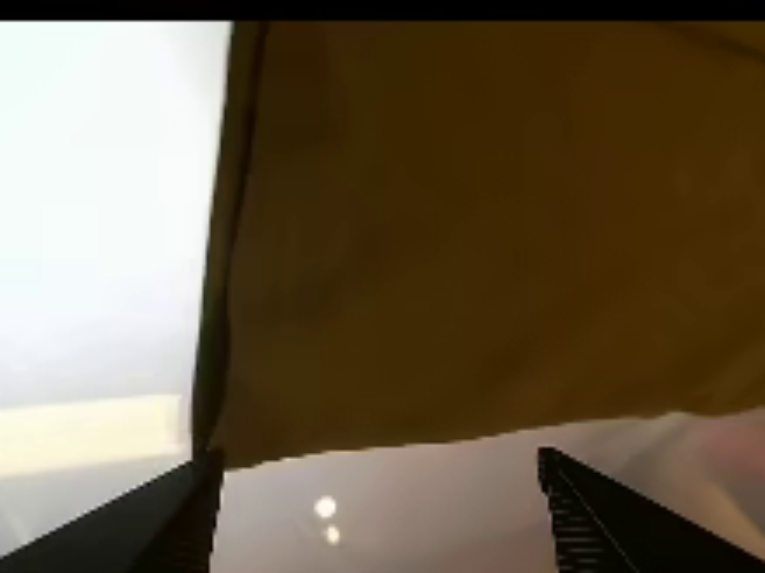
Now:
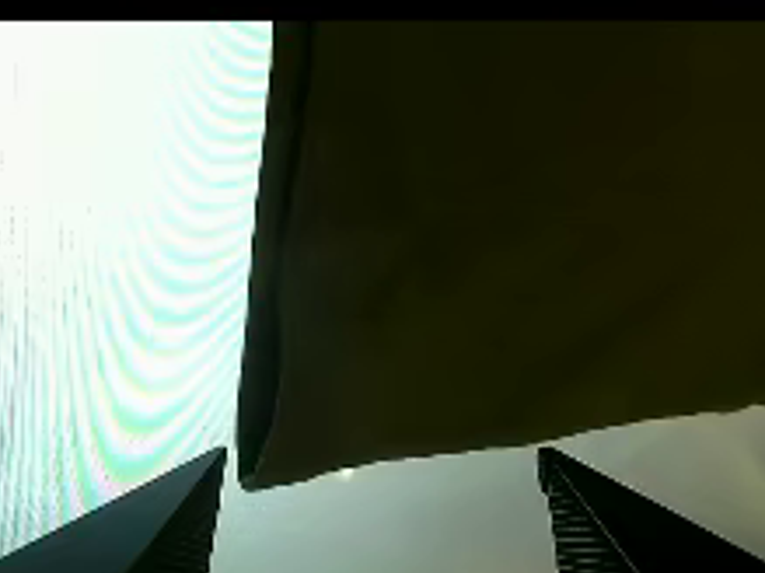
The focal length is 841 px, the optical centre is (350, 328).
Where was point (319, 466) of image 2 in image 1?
[268, 454]
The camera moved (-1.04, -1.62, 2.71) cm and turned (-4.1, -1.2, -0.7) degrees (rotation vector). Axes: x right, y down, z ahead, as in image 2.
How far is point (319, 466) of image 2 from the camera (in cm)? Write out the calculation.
In image 1: (268, 454)
Lens distortion: small
Corrected for the turn = (268, 454) rotated by (4.1, 1.2, 0.7) degrees = (285, 392)
Shift in y = 392 - 466 = -74 px
Pixels from centre = 392 - 328 = 64 px
Depth = (focal length * move down - pixels from centre * move ahead) / shift = (841 * (-1.62) - 64 * 2.71) / (-74) = (-1362.42 - 173.44) / (-74) = -1535.86 / (-74) = 20.8 cm
